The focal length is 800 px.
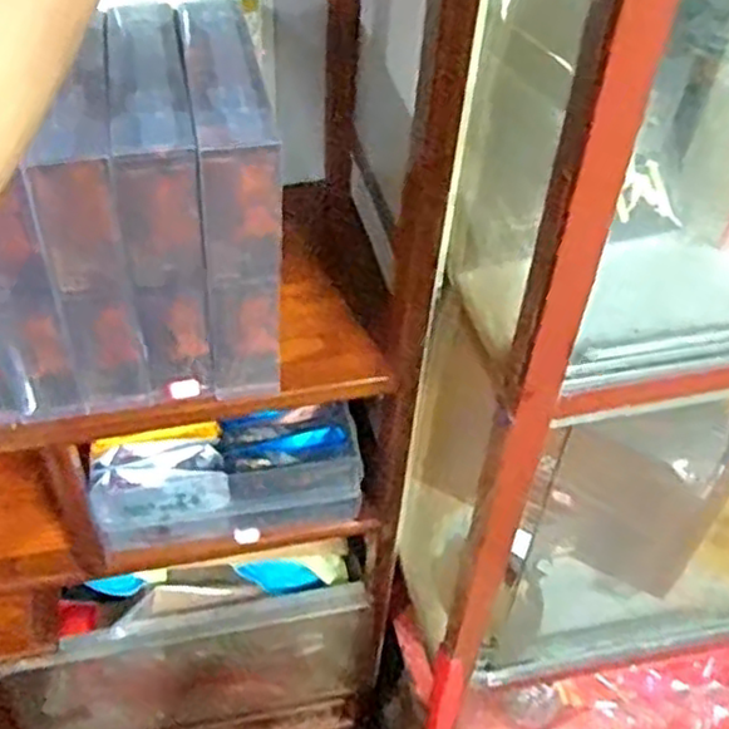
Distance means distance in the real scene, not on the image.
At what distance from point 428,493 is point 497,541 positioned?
19.2cm

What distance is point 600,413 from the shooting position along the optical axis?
61.2 cm

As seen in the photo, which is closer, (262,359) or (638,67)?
(638,67)

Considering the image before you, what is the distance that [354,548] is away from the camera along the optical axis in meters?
1.14

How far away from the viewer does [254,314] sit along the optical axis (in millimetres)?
634

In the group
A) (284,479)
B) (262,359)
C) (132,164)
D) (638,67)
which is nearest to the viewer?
(638,67)

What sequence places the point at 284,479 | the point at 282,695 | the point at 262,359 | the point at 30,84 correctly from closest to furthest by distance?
the point at 30,84
the point at 262,359
the point at 284,479
the point at 282,695

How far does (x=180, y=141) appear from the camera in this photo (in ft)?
1.65

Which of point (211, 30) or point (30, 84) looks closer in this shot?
point (30, 84)

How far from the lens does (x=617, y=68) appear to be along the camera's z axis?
0.38m

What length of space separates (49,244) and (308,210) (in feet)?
1.22

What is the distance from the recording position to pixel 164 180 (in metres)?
0.53

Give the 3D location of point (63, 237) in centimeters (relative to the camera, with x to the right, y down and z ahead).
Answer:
(-21.8, -9.1, 55.2)

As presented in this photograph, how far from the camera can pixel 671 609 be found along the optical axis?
3.470ft

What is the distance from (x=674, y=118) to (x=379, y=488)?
47.5 centimetres

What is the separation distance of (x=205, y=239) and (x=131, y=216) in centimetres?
5.6

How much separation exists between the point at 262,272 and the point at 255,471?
31.0 cm

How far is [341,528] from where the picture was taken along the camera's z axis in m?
0.96

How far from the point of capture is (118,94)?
542mm

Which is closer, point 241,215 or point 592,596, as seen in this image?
point 241,215

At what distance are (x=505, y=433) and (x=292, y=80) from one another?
433 mm

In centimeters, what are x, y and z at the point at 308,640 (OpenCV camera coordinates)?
(-8.7, 36.6, 119.8)

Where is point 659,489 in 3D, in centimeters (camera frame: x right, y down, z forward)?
(29.3, 11.7, 90.3)
